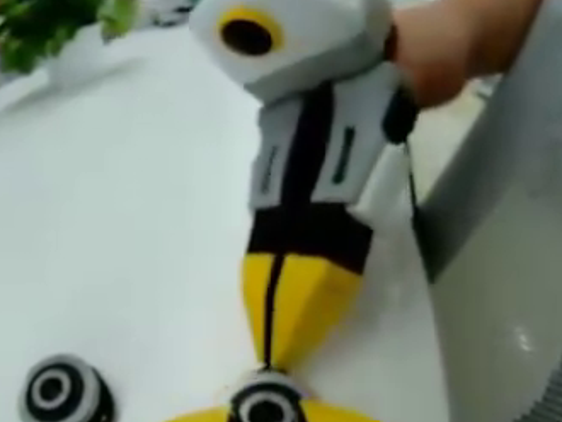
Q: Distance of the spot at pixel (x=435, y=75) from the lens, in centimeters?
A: roughly 16.9 cm
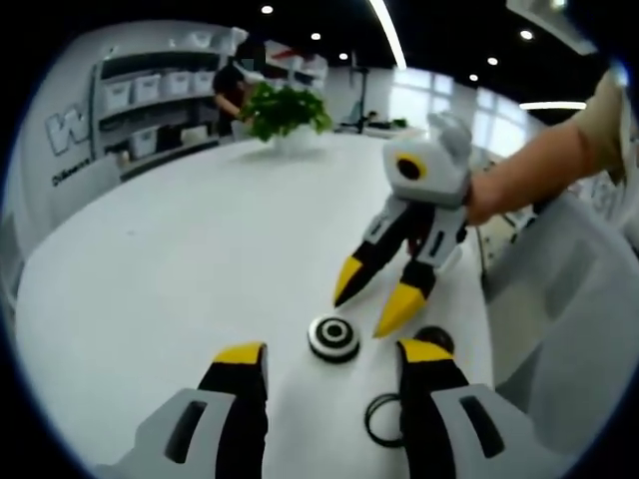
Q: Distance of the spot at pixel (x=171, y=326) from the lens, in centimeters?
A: roughly 15.8 cm
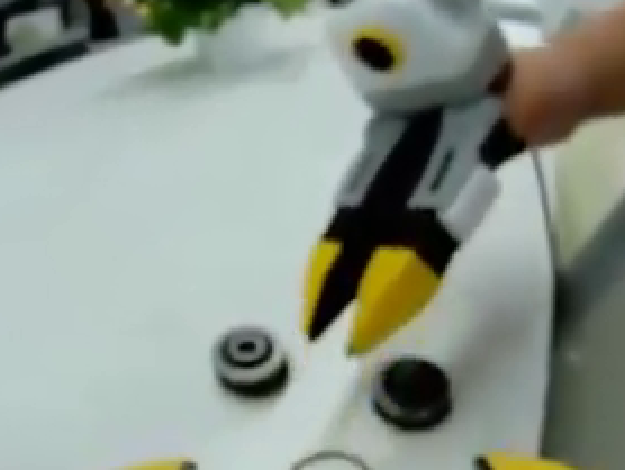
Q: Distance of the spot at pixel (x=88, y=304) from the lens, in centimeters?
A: roughly 31.7 cm
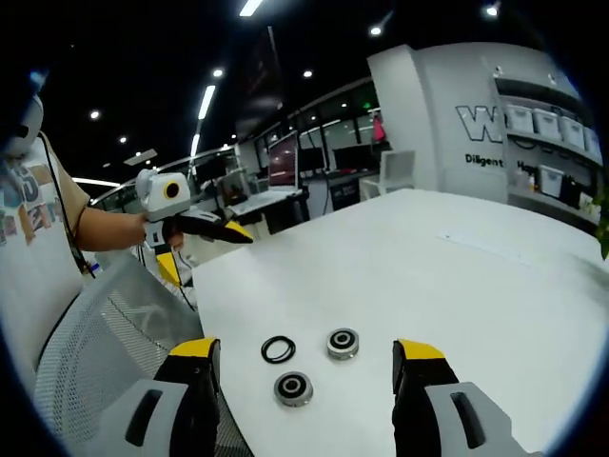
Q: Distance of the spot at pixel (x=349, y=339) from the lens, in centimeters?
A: roughly 22.3 cm
